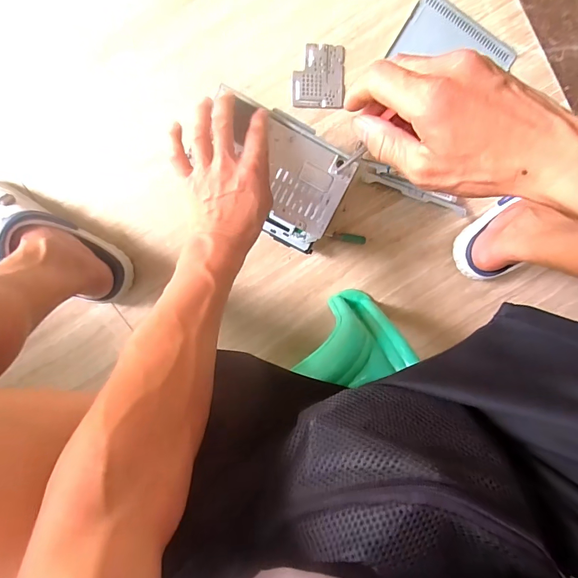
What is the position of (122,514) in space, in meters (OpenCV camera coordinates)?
(-0.087, 0.118, 0.210)

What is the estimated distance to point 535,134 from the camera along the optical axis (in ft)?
0.76

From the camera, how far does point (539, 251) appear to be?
50.4 cm

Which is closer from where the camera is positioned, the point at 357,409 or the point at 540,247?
the point at 357,409

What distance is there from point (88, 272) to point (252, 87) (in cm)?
35.6

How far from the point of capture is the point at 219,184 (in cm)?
38.4

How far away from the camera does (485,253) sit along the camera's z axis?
0.60m

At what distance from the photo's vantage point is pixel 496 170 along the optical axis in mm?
240

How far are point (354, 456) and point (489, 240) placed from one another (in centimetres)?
45.3

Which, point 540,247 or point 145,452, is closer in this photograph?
point 145,452

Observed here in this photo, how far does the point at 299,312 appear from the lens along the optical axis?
26.19 inches

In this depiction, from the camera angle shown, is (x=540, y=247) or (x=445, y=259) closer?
(x=540, y=247)

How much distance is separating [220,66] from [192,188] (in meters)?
0.30

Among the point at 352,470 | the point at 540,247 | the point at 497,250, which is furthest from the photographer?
the point at 497,250

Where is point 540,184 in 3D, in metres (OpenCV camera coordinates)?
(0.147, -0.061, 0.234)

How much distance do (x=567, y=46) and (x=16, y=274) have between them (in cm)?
81.8

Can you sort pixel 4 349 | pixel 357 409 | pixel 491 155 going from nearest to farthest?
pixel 491 155 → pixel 357 409 → pixel 4 349

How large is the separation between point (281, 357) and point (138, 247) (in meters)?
0.29

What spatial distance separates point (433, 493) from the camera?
23.5 centimetres

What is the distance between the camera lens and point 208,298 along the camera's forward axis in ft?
1.11

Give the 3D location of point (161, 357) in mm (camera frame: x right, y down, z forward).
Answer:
(-89, 47, 280)

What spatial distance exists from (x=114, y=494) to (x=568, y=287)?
2.412 ft

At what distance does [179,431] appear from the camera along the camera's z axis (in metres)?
0.26
